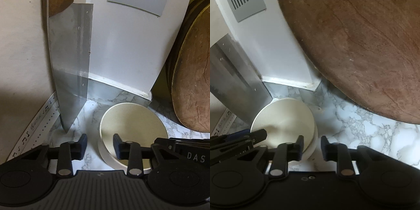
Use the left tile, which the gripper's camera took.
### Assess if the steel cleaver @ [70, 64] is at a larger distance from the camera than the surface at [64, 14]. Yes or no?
Yes.

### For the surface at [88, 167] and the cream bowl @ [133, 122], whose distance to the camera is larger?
The cream bowl @ [133, 122] is more distant.

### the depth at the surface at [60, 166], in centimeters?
6.3 centimeters or so.

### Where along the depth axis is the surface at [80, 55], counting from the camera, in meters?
0.157 meters or so.

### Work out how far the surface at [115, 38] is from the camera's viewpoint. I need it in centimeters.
I'd say 17.3 centimeters.

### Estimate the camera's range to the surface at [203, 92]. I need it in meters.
Looks like 0.175 meters.

